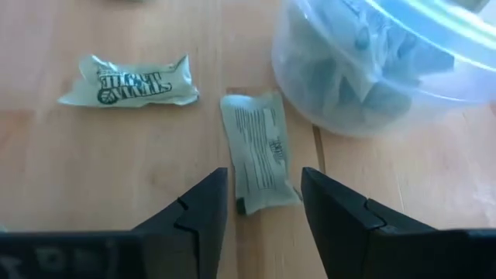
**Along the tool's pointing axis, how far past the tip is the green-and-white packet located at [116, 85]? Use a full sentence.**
Only counting the approach direction, the green-and-white packet located at [116, 85] is forward of the fingertip plane by 0.020 m.

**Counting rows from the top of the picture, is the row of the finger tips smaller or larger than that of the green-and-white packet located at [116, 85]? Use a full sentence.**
The row number is larger for the finger tips.

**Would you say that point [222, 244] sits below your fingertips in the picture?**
Yes.

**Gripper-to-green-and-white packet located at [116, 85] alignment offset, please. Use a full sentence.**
You point straight at the green-and-white packet located at [116, 85] after moving 0.070 m left and 0.038 m up.

